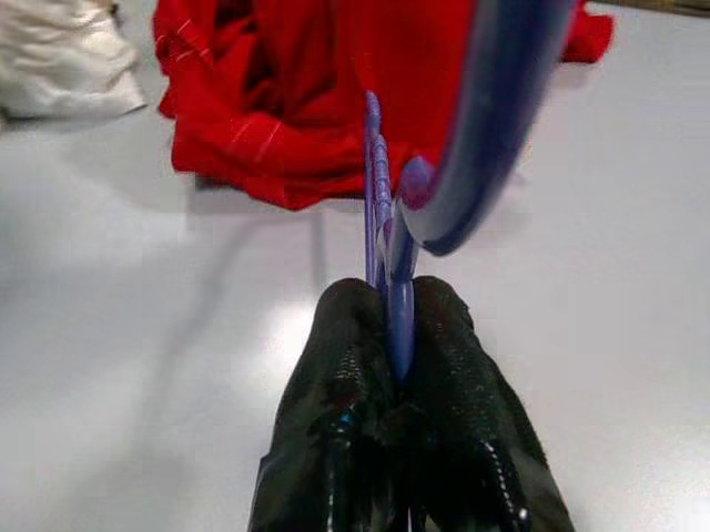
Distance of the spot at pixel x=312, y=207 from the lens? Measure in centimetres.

27.0 cm

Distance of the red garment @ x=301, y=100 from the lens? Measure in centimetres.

25.9 cm

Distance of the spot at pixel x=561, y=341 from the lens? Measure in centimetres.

20.9 cm

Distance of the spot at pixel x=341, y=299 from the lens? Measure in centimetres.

7.8 cm

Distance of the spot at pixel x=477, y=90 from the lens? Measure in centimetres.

4.3 cm

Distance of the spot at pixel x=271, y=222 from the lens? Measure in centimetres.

26.3 cm

